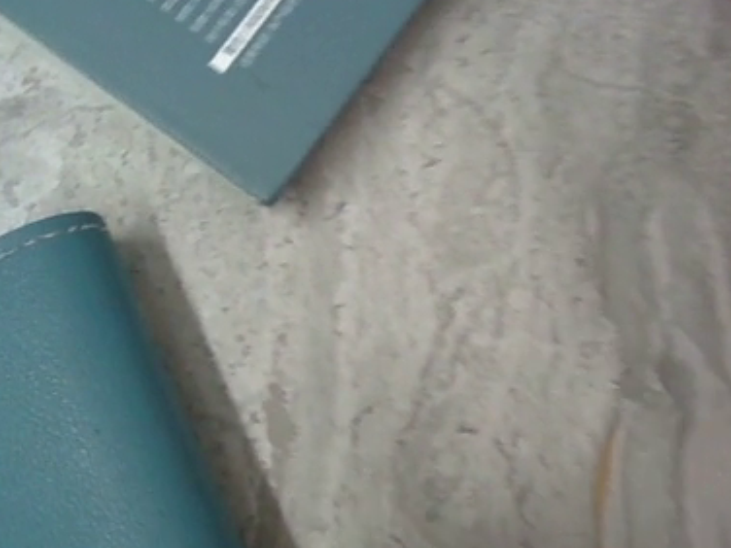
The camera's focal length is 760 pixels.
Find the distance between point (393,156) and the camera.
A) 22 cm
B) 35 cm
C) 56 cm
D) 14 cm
D) 14 cm
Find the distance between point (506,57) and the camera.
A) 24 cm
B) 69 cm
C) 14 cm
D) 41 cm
C) 14 cm
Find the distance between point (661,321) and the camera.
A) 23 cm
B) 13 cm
B) 13 cm
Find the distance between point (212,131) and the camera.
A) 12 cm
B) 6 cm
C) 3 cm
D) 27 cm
A) 12 cm
